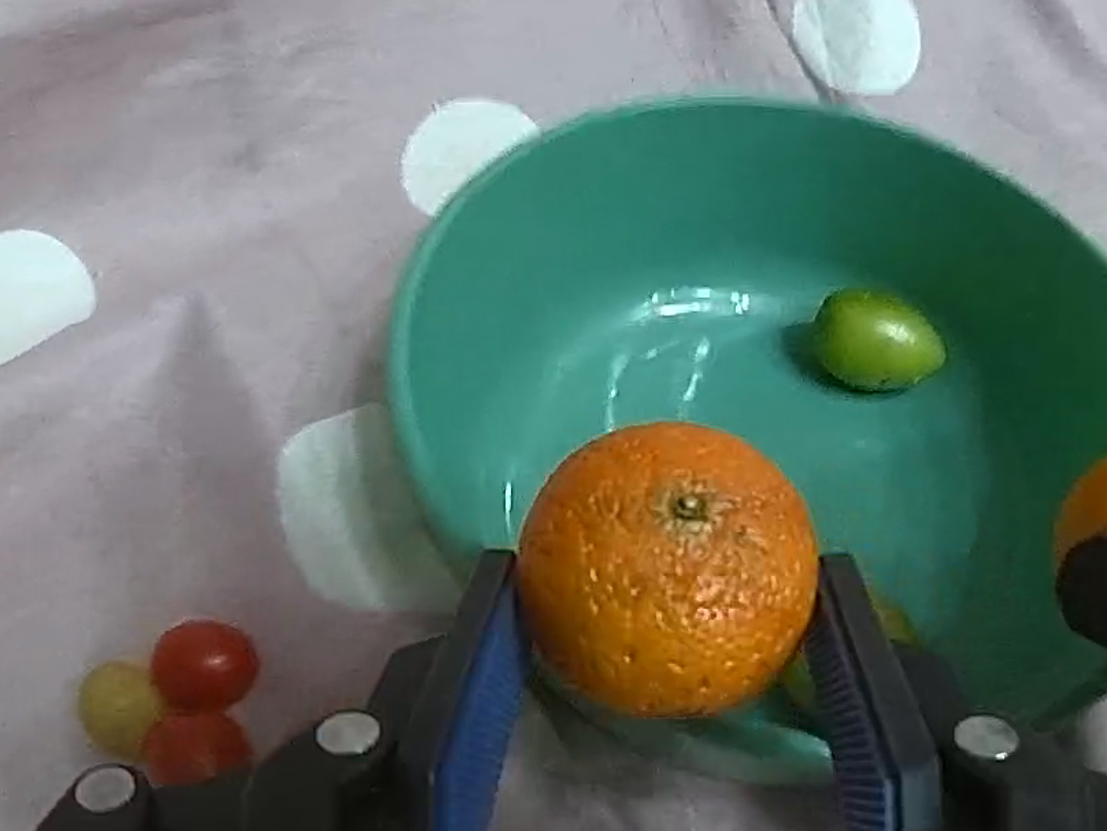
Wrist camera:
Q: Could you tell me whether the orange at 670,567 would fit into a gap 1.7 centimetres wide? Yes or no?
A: No.
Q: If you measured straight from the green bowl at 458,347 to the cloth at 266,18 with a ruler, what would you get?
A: ~19.0 centimetres.
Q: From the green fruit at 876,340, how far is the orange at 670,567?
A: ~18.6 centimetres.
